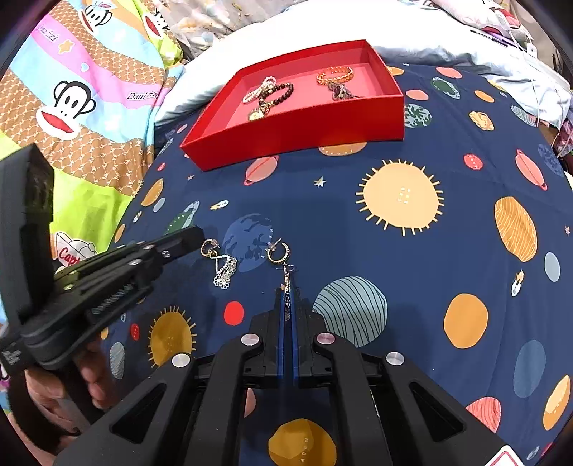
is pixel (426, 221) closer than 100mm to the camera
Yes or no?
no
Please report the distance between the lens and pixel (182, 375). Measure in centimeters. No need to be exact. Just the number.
6
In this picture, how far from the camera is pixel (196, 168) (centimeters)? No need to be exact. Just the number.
28
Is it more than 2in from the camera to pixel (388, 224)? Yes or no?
yes
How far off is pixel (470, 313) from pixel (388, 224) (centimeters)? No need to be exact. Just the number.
9
